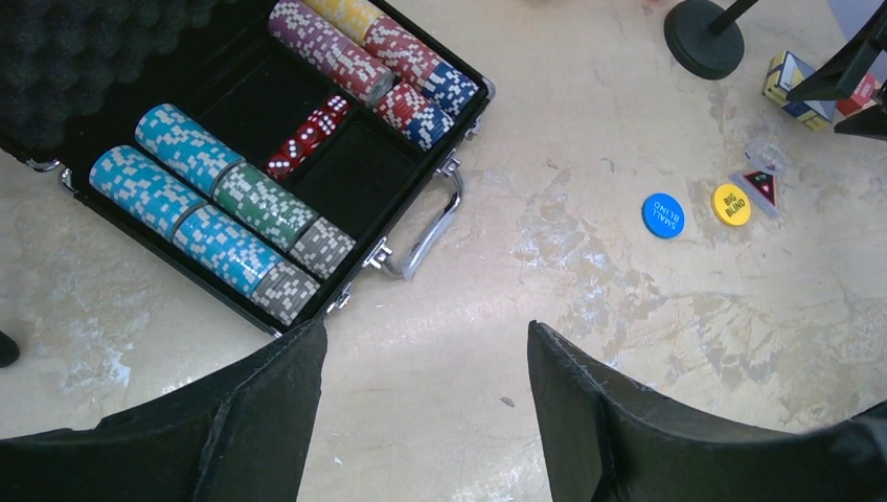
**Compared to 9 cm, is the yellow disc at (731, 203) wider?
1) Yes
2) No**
2

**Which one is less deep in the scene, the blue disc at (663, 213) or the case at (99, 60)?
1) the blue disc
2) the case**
2

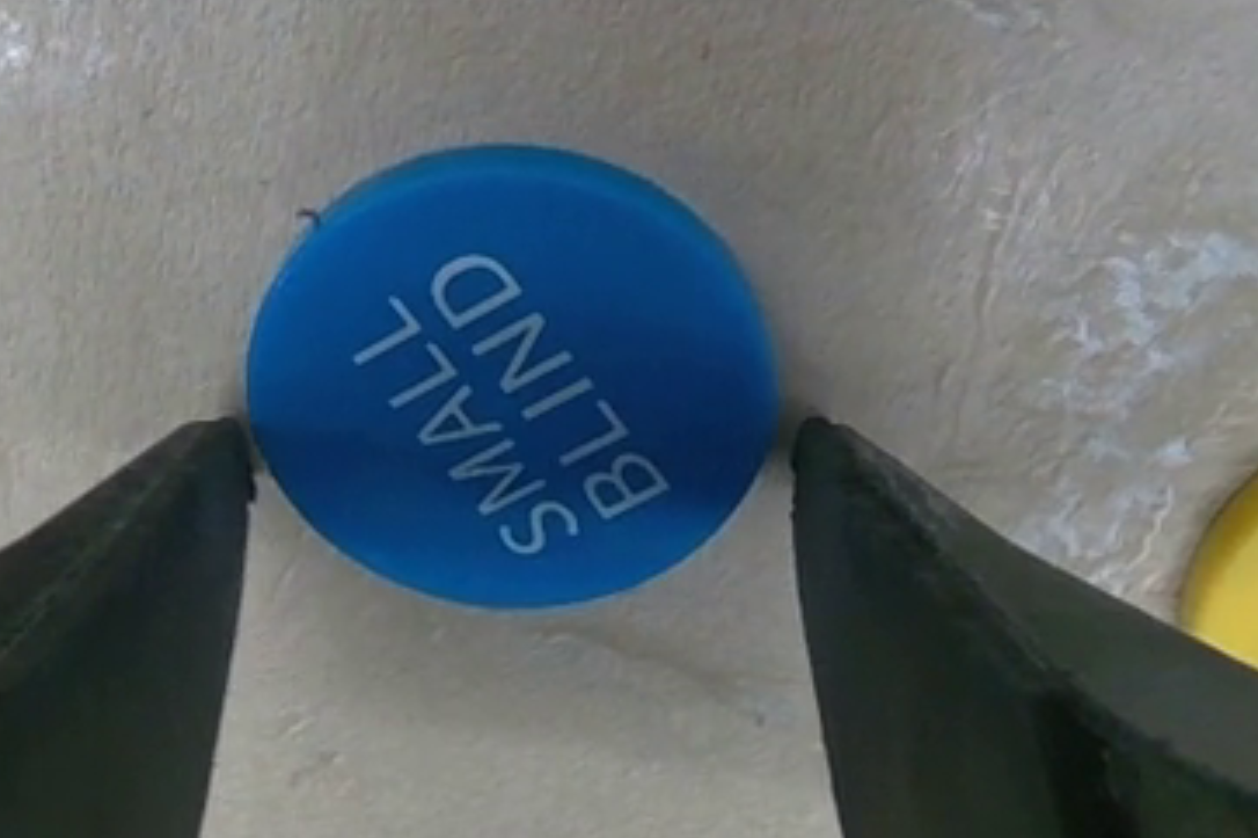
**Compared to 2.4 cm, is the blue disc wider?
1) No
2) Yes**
2

